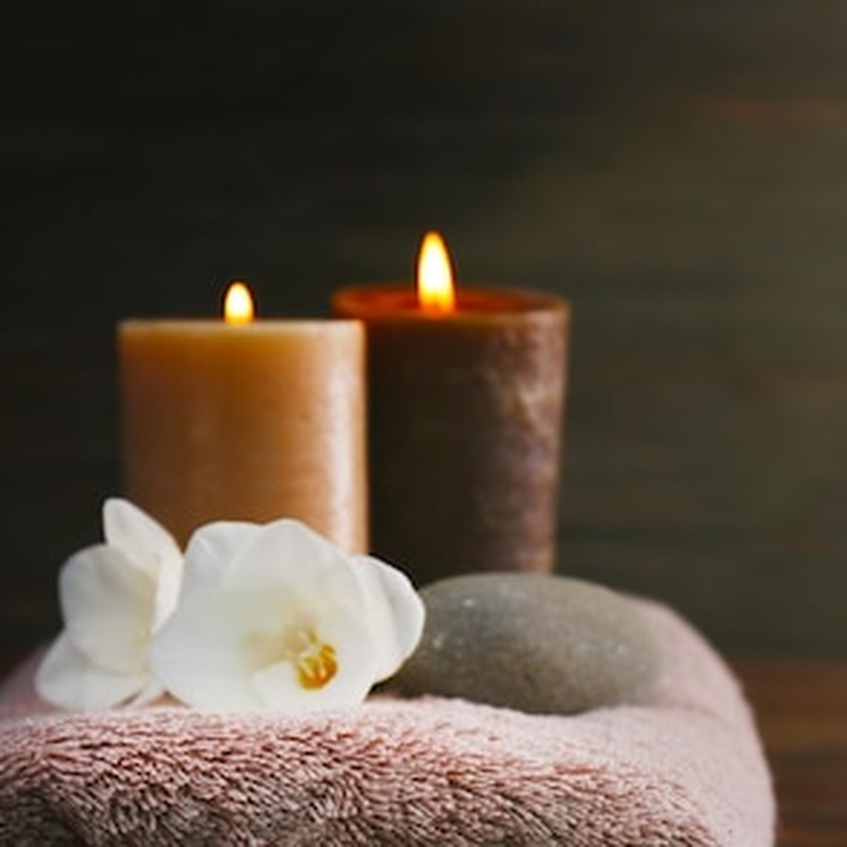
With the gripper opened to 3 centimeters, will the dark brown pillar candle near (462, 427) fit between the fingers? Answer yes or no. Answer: No.
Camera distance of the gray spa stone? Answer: About 88.8 centimeters.
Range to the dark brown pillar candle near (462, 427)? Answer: About 101.1 centimeters.
